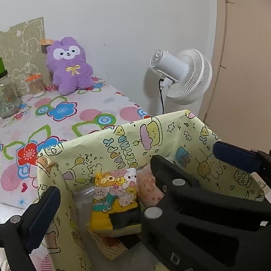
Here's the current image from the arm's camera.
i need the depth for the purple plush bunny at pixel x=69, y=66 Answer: 40.7 cm
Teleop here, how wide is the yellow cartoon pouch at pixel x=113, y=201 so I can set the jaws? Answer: 4.8 cm
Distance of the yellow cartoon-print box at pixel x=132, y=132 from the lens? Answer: 16.7 cm
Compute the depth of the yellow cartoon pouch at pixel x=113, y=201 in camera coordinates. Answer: 15.0 cm
